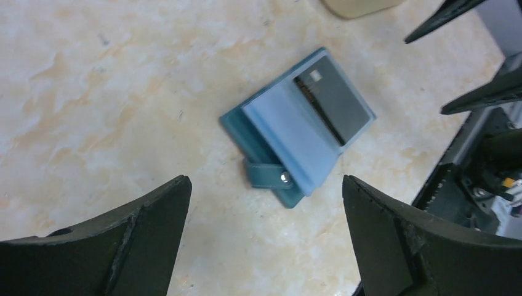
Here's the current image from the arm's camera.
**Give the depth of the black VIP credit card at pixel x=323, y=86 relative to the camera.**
27.6 cm.

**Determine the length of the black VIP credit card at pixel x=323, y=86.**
8.5 cm.

